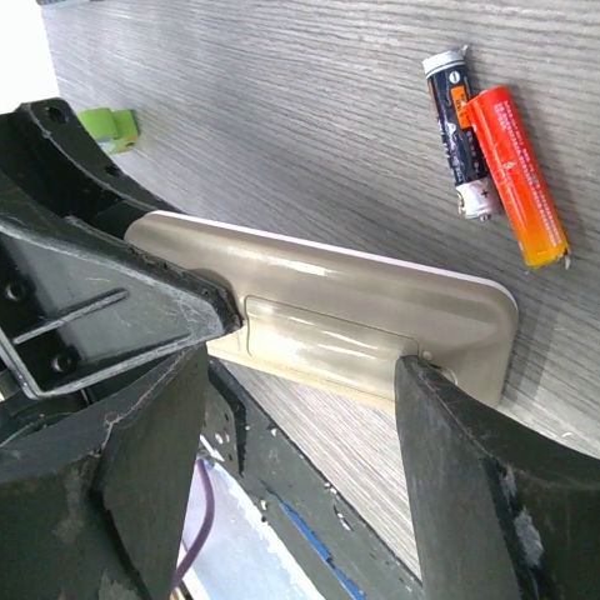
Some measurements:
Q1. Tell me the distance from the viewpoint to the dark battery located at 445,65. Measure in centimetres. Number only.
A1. 13.2

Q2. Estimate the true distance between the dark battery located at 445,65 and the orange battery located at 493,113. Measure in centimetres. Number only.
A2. 1.8

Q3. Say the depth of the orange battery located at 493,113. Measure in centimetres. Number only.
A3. 12.5

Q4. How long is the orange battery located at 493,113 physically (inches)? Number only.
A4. 1.7

